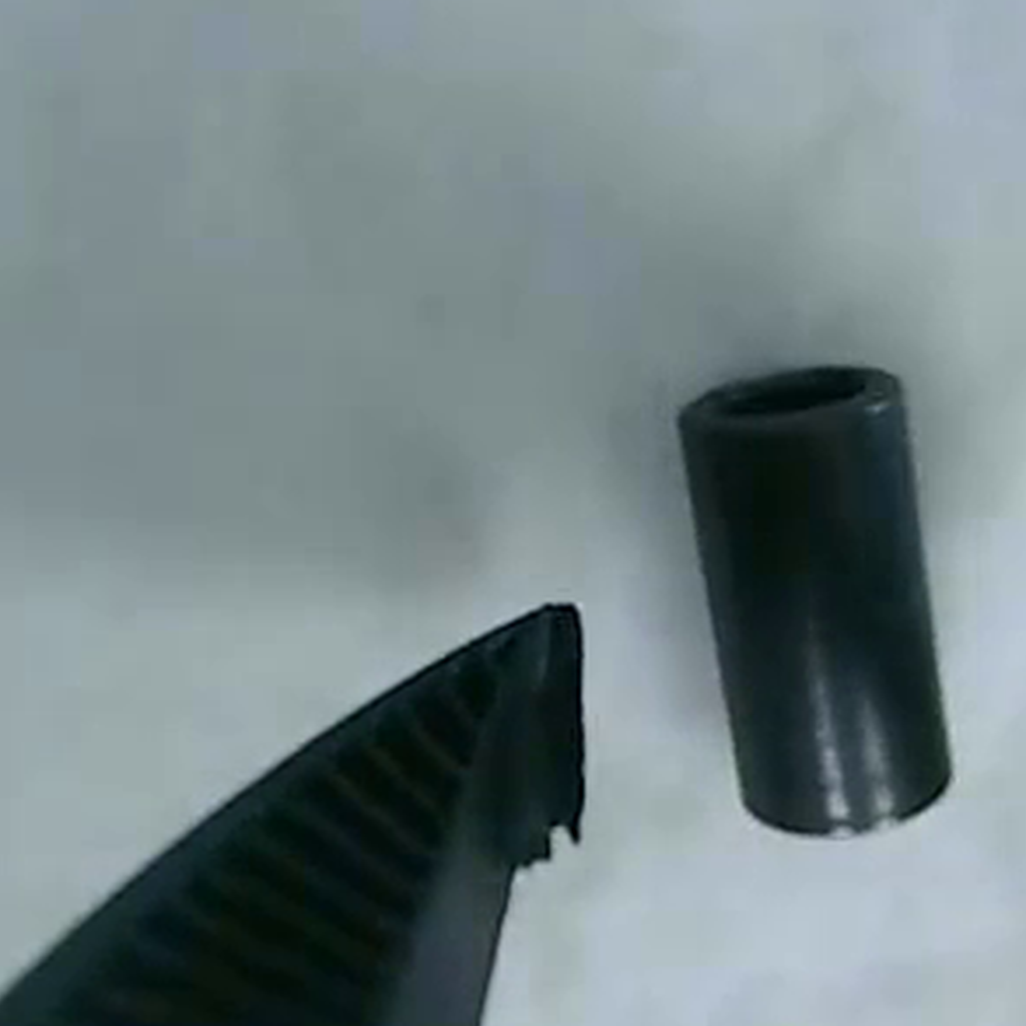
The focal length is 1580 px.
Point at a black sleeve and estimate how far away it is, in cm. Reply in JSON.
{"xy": [814, 597], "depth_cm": 12.3}
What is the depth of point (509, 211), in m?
0.129
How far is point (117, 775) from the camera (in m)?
0.133
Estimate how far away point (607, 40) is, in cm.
12.7
